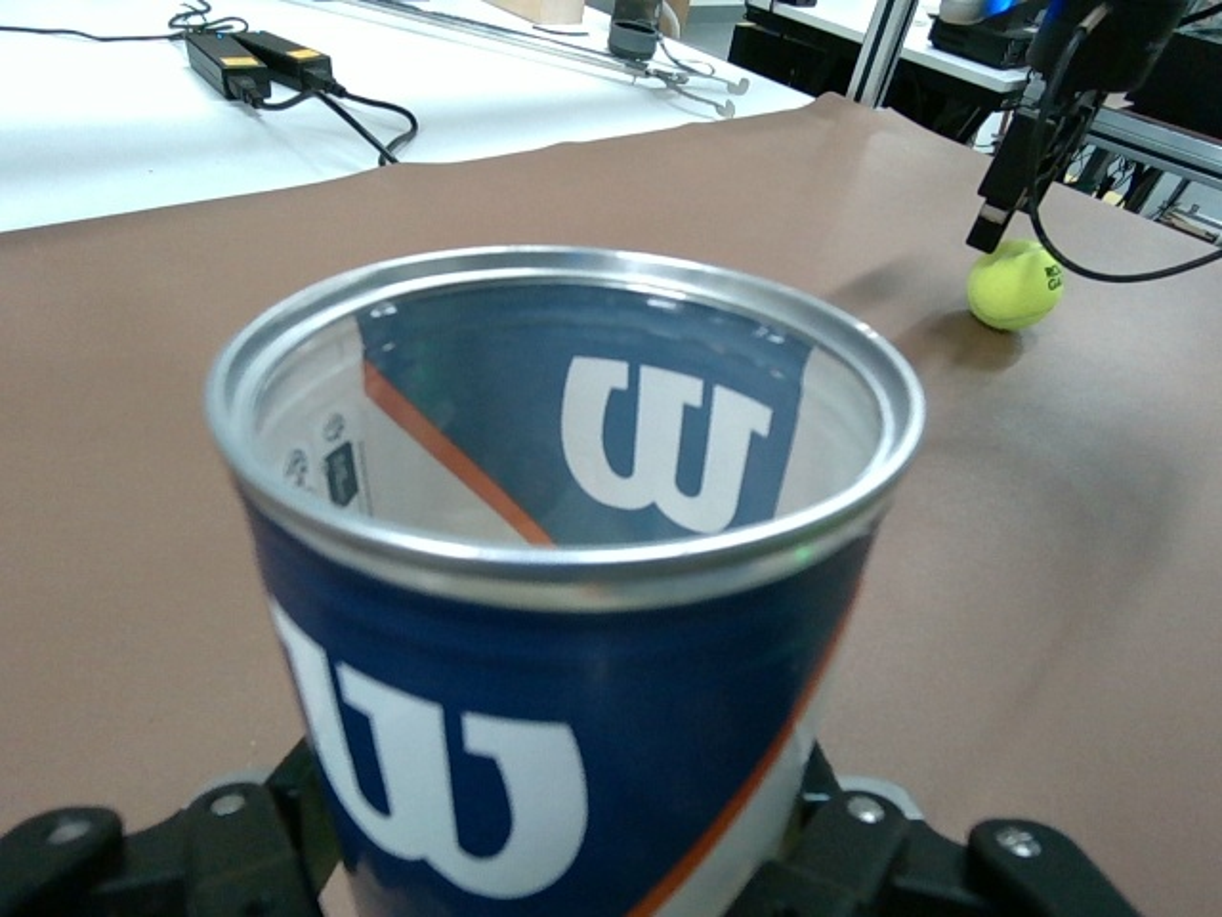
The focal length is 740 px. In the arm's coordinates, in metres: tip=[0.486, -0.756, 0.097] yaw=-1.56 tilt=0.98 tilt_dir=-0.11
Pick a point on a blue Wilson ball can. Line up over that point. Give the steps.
Blue Wilson ball can: at (566, 491)
Spot straight below the gripper: (532, 912)
Offset right in the image ≈ -0.009 m, after correcting for the viewing angle (in raw pixels, the point is right of the landing spot)
Offset up in the image ≈ 0.021 m
Image right, in the arm's axes = (cos(yaw), sin(yaw)) = (cos(-1.56), sin(-1.56)) = (0.011, -1.000)
Image up, in the arm's axes = (-sin(yaw), cos(yaw)) = (1.000, 0.011)
Move = offset right × image right + offset up × image up = -0.009 × (0.011, -1.000) + 0.021 × (1.000, 0.011) = (0.021, 0.009) m
Target = tip + move = (0.486, -0.756) + (0.021, 0.009) = (0.507, -0.747) m
Distance to move = √(0.021² + 0.009²) = 0.023 m
Lined up before the move (within 0.02 m)? 0.023 ≥ 0.02, so no
